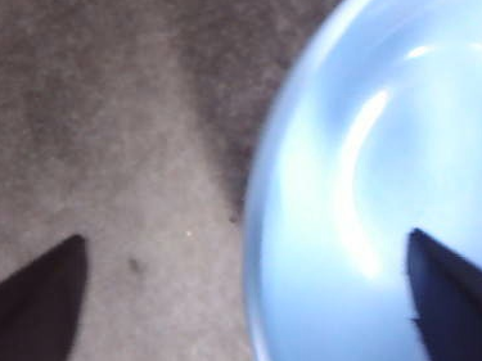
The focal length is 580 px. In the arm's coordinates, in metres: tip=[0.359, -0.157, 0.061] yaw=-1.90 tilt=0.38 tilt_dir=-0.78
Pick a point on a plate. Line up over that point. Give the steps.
Plate: at (465, 104)
Spot straight below the gripper: (253, 248)
Gap right in the picture ~ 0.063 m
Gap up in the picture ~ 0.030 m
Picture right, in the arm's axes = (cos(yaw), sin(yaw)) = (cos(-1.90), sin(-1.90)) = (-0.323, -0.946)
Picture up, in the arm's axes = (-sin(yaw), cos(yaw)) = (0.946, -0.323)
Move = gap right * picture right + gap up * picture up = 0.063 * (-0.323, -0.946) + 0.030 * (0.946, -0.323) = (0.008, -0.069) m
New position = tip + move = (0.359, -0.157) + (0.008, -0.069) = (0.367, -0.226) m
Distance to move = sqrt(0.008**2 + (-0.069)**2) = 0.069 m
Lined up already (within 0.02 m)? 0.069 >= 0.02, so no
